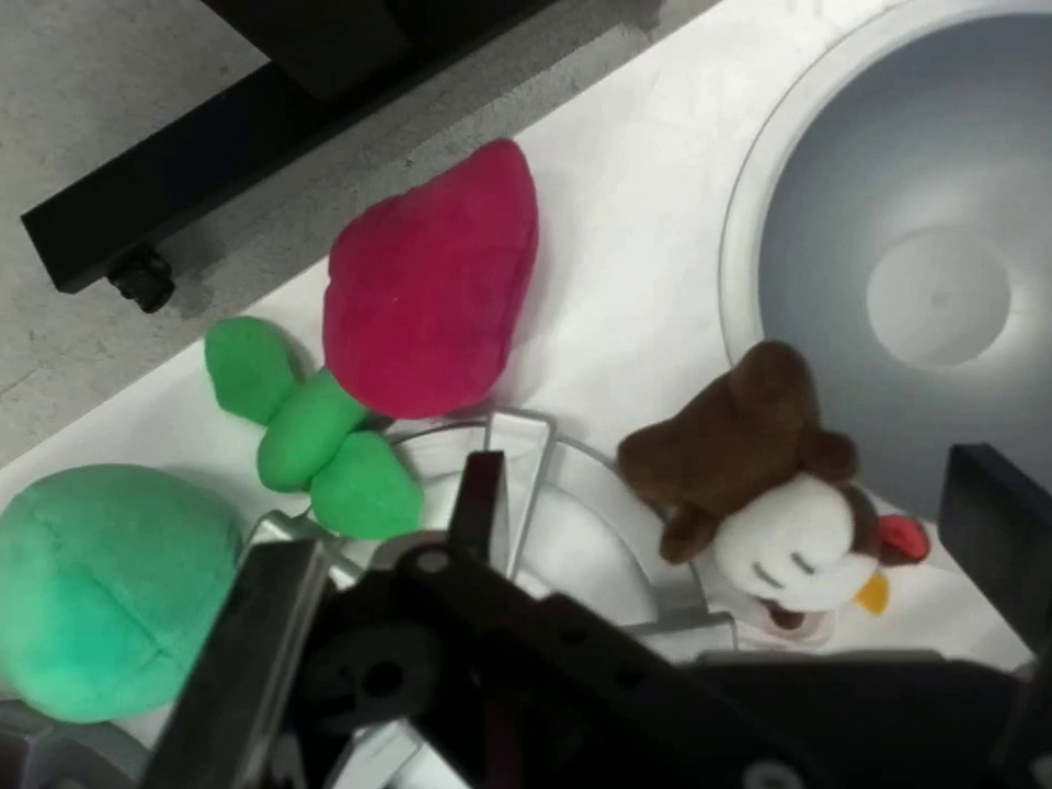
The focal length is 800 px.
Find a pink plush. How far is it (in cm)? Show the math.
Pixel: (435, 250)
Edge pixels: (414, 417), (442, 174)
Apparent size = √((442 - 414)² + (417 - 174)²) = 245 px
Actual size ≈ 6.4 cm
Distance = focal length × actual size / apparent size = 800 × 6.4 / 245 = 20.9 cm
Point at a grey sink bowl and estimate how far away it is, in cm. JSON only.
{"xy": [1005, 244], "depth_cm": 23.8}
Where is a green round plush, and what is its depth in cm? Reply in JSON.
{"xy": [109, 562], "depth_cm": 19.5}
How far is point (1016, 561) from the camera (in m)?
0.14
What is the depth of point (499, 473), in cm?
14.4
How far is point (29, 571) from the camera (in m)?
0.19
